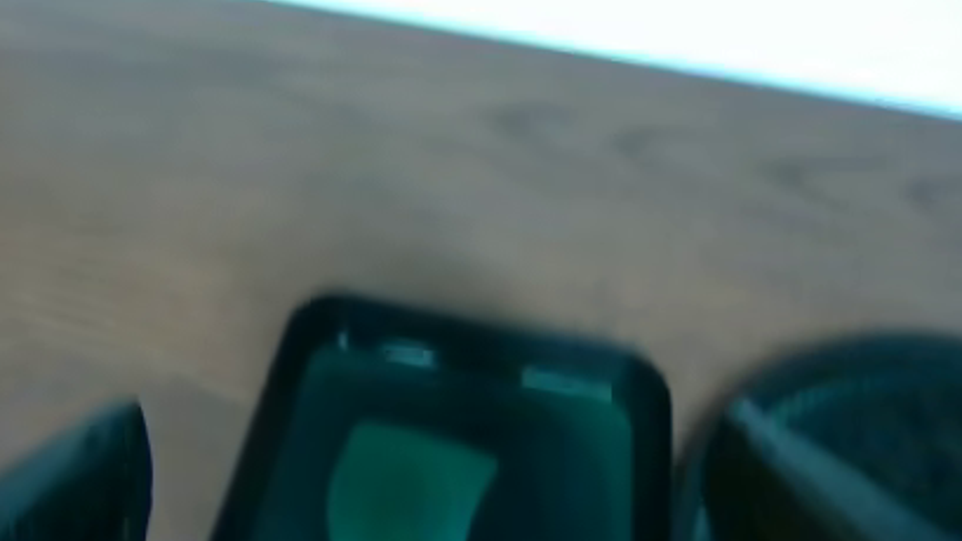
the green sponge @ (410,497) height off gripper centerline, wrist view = down 203 mm
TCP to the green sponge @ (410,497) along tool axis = 167 mm
